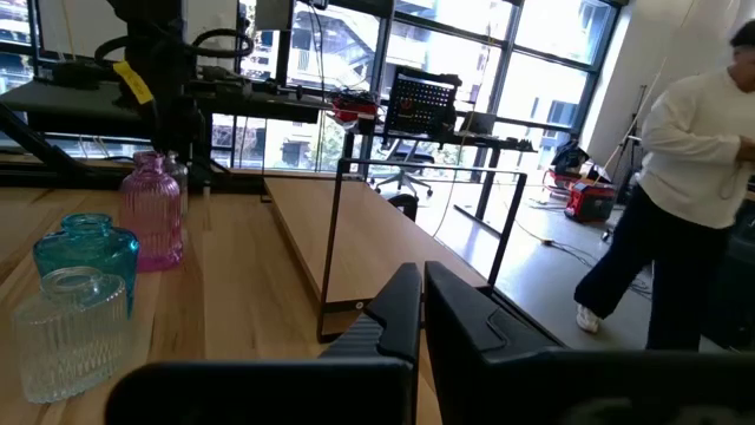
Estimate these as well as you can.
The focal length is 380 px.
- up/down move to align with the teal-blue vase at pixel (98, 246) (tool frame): 0.08m down
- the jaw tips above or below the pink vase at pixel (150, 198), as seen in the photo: below
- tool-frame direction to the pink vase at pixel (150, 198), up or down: down
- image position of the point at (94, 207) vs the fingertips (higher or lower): higher
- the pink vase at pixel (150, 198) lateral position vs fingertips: 0.27m left
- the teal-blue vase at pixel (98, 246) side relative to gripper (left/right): left
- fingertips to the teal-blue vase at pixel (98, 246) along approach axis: 0.18m
